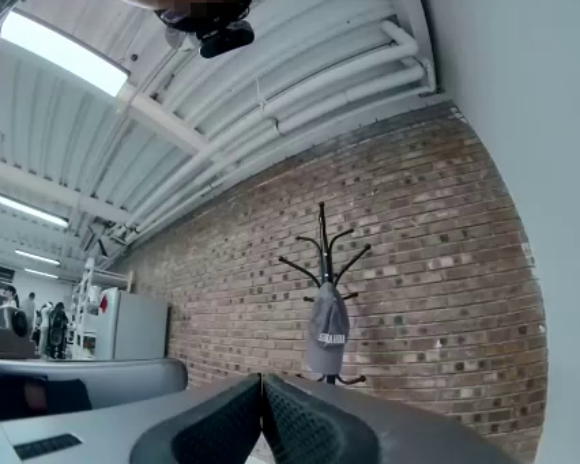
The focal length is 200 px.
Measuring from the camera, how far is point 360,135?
1.425m

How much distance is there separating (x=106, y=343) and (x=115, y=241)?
2.141 meters

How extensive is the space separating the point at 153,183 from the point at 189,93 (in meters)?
1.292

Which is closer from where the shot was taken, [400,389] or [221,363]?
[400,389]

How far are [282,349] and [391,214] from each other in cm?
97.2

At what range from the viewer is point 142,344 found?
1.311 m

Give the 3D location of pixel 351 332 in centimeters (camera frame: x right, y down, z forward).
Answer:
(32.1, 48.8, 93.2)

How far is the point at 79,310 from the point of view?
5.950ft

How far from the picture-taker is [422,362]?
0.726 meters

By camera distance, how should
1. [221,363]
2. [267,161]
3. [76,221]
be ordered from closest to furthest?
[221,363] → [267,161] → [76,221]

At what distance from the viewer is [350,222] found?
3.917 feet

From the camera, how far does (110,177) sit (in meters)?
1.988

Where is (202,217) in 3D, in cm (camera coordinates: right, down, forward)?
(-90.2, -17.6, 201.5)

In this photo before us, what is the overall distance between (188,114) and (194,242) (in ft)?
3.979

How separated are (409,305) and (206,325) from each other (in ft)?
4.570

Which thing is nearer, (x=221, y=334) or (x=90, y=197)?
(x=221, y=334)

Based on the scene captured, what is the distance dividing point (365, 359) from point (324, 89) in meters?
1.626

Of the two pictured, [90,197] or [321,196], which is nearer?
[321,196]

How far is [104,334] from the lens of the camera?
117.4 cm

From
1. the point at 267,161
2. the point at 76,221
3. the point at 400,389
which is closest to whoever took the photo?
the point at 400,389

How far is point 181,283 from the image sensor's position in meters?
1.775

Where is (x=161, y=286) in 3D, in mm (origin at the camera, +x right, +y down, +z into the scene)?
(-1446, 579, 1965)

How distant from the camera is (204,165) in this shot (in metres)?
1.826
